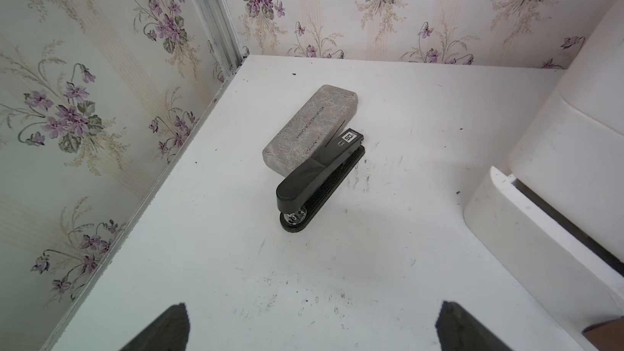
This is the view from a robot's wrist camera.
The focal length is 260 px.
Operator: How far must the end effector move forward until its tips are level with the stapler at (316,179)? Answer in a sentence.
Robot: That'd be 7.6 inches.
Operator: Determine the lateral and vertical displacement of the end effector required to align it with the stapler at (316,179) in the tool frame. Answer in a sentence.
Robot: You'd move 0.1 inches right and 2.0 inches down.
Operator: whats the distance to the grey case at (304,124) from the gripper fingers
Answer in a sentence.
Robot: I'd put it at 11.6 inches.
